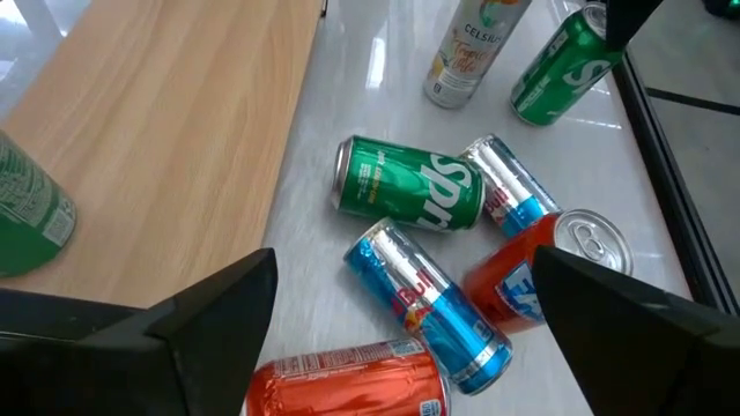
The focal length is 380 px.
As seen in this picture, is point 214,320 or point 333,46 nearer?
point 214,320

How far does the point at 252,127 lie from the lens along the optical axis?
30.5 centimetres

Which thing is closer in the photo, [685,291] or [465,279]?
[465,279]

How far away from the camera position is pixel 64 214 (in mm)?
223

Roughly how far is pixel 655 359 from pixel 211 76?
0.35 metres

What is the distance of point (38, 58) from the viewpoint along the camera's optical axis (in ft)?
1.16

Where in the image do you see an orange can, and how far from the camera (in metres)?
(346, 387), 0.219 metres

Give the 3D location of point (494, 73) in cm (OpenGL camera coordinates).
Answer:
(16.1, 17.2, -47.7)

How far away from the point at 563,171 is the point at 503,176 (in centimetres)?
13.2

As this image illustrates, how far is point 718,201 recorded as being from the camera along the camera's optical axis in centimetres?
175.5

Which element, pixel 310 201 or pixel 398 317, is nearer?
pixel 398 317

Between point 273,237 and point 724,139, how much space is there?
2648 mm

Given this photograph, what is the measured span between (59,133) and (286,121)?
163 mm

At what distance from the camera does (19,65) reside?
1.134 ft

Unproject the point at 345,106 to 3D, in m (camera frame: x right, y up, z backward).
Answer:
(-0.024, 0.107, -0.397)

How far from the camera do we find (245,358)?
84mm

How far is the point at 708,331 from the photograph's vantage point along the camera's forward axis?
0.07 metres

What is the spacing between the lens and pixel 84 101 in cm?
28.7
